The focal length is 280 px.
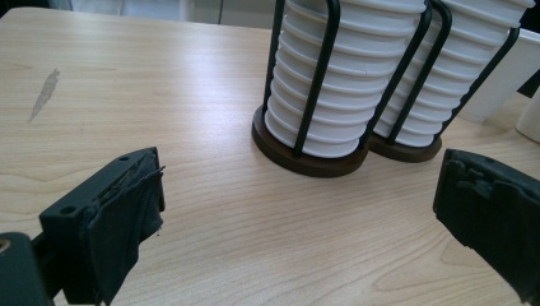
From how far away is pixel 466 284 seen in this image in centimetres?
16.8

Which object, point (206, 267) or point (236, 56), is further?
point (236, 56)

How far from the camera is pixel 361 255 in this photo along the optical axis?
171mm

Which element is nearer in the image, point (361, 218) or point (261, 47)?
point (361, 218)

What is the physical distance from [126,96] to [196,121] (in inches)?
2.95

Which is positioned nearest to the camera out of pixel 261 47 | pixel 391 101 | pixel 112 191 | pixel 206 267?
pixel 112 191

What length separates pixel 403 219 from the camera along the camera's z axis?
0.201 meters

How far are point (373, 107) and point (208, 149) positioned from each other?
13.5cm

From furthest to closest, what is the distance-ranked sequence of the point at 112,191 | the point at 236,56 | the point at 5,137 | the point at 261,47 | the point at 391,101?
the point at 261,47, the point at 236,56, the point at 391,101, the point at 5,137, the point at 112,191

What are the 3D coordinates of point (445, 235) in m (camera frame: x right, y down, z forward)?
(0.126, 0.059, 0.197)

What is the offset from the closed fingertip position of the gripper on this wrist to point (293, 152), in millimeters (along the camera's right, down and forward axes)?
(8, -3, 103)

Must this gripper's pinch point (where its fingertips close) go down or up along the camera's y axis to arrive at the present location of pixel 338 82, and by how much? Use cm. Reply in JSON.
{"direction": "up", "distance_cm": 4.8}

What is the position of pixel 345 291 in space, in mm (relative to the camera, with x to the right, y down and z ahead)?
(42, 76, 151)

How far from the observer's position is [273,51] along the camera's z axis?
0.220 meters

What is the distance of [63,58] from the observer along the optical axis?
0.295 metres

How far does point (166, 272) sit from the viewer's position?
0.462ft

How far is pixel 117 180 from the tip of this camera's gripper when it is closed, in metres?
0.064

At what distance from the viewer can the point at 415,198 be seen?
0.223 meters

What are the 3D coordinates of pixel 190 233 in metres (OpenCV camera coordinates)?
(-0.046, 0.047, 0.160)

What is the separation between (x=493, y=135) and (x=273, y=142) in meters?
0.306

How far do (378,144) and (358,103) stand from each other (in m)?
0.081

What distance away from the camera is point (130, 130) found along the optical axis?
22.2cm

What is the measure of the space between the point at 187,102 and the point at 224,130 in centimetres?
5.6

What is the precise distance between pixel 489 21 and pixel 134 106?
0.939 ft

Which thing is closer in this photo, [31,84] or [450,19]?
[450,19]

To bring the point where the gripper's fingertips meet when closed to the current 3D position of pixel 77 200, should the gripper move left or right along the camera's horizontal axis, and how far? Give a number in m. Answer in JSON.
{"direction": "left", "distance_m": 0.052}

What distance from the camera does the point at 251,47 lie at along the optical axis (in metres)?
0.427
